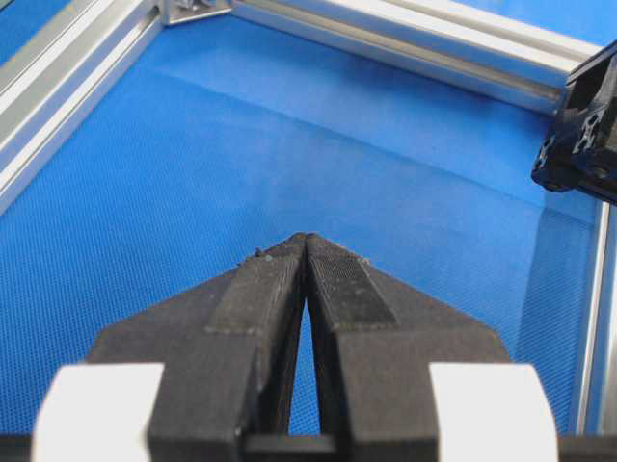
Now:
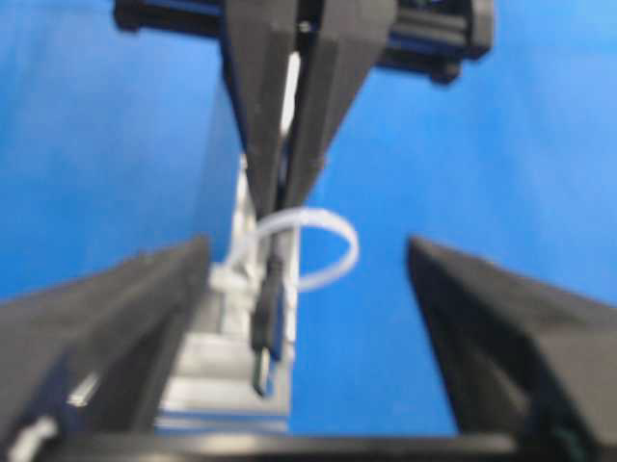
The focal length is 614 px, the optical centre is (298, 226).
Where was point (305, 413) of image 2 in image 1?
out of view
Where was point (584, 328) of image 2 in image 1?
on the gripper
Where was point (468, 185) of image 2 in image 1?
out of view
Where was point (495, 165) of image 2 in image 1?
out of view
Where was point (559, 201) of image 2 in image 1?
out of view
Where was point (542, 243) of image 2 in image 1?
out of view
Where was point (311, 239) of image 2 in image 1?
out of view
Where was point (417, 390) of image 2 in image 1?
out of view
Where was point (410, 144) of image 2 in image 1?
out of view
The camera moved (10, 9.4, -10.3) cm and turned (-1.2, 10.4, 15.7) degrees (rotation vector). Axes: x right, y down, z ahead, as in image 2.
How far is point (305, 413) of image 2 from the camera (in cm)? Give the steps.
In image 1: out of view, so can't triangulate
Depth by eye: about 25.3 cm
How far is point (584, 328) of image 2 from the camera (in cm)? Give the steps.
In image 1: it moves with the camera, so can't triangulate
Depth by eye: about 8.5 cm
